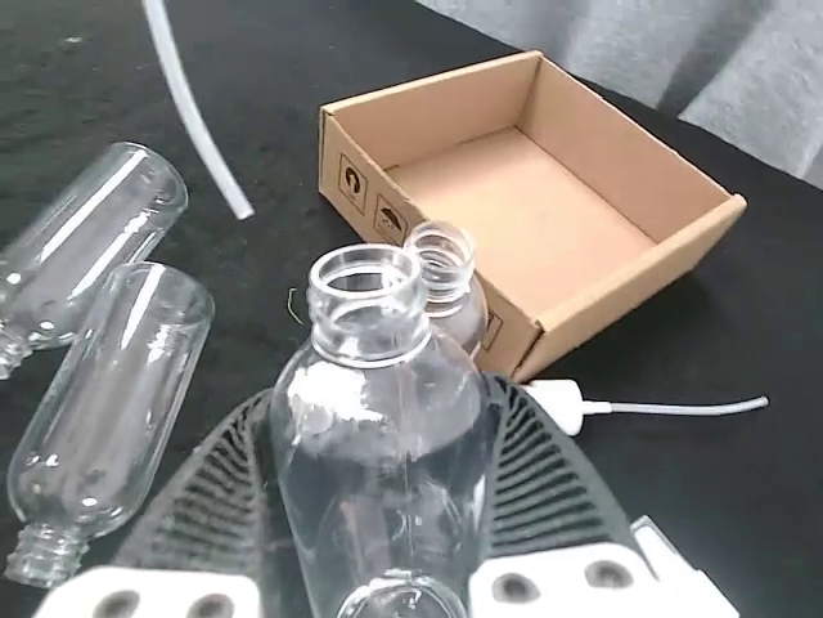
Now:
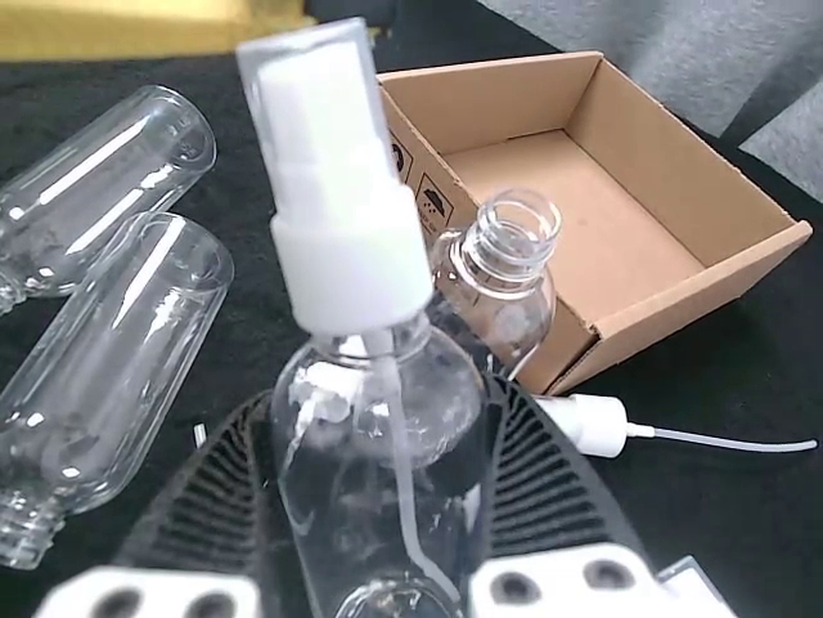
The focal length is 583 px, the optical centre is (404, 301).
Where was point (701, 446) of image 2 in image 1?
[658, 415]
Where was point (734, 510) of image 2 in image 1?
[691, 468]
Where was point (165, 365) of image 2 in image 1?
[163, 394]
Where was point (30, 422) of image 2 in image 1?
[48, 463]
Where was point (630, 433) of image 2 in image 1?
[587, 411]
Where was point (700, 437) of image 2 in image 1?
[656, 406]
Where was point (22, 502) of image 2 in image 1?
[50, 533]
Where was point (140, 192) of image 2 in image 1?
[126, 236]
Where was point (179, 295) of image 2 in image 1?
[168, 331]
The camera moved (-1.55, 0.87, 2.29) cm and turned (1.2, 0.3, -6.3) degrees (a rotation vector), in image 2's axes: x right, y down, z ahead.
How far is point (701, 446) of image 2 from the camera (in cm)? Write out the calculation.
Match in image 1: (658, 415)
Lens distortion: small
Corrected for the turn = (658, 415) rotated by (-1.2, -0.3, 6.3) degrees = (641, 455)
Disparity in x = 641 - 701 = -60 px
Pixels from centre = 641 - 404 = 237 px
Depth = (focal length · move right - pixels from centre · move ahead) / disparity = (583 · (-1.55) - 237 · 2.29) / (-60) = (-903.65 - 542.73) / (-60) = -1446.38 / (-60) = 24.1 cm
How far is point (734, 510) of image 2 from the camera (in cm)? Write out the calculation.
Match in image 1: (691, 468)
Lens distortion: small
Corrected for the turn = (691, 468) rotated by (-1.2, -0.3, 6.3) degrees = (668, 511)
Disparity in x = 668 - 734 = -66 px
Pixels from centre = 668 - 404 = 264 px
Depth = (focal length · move right - pixels from centre · move ahead) / disparity = (583 · (-1.55) - 264 · 2.29) / (-66) = (-903.65 - 604.56) / (-66) = -1508.21 / (-66) = 22.9 cm
